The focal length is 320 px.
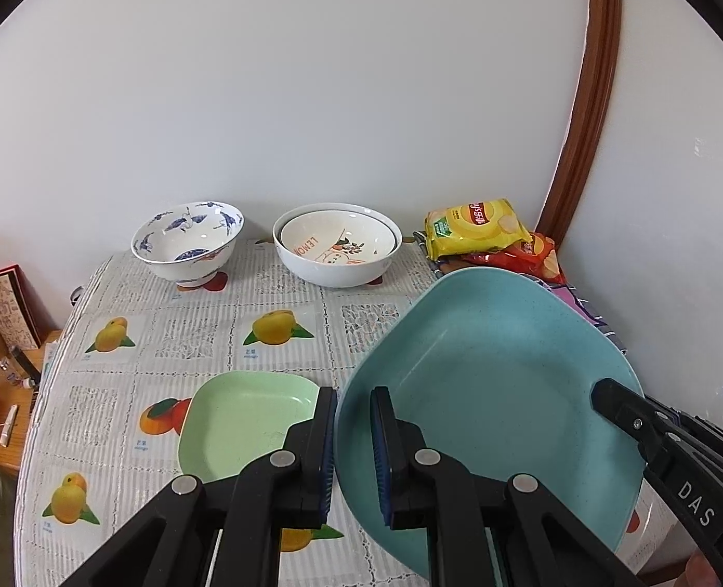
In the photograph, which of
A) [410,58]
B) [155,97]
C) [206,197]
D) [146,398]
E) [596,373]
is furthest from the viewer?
[206,197]

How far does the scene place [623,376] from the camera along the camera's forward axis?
12.5cm

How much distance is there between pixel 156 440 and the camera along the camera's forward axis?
259 millimetres

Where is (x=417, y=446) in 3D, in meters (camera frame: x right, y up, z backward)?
(0.016, -0.042, -0.080)

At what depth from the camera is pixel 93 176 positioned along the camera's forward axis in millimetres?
396

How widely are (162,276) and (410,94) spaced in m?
0.487

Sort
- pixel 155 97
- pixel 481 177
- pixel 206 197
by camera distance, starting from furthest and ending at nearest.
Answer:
pixel 481 177, pixel 206 197, pixel 155 97

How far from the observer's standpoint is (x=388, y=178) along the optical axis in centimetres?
56.7

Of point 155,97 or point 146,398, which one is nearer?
point 146,398

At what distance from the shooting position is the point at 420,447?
0.263 feet

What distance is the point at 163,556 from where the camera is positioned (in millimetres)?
36

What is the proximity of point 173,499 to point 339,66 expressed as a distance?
1.798 ft

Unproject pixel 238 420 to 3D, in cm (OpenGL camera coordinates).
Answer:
(-12.5, -12.8, -28.9)

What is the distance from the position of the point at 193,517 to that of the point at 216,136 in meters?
0.535

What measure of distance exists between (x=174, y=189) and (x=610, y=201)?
861 millimetres

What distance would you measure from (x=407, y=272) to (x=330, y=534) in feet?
1.346

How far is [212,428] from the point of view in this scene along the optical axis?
276 mm

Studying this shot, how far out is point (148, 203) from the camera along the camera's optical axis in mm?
468

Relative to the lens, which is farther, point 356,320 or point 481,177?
point 481,177

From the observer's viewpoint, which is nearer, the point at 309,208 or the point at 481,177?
the point at 309,208

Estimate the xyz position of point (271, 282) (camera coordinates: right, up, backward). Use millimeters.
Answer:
(-136, 18, -474)

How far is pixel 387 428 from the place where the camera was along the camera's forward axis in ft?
0.287

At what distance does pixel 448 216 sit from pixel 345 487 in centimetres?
52.2
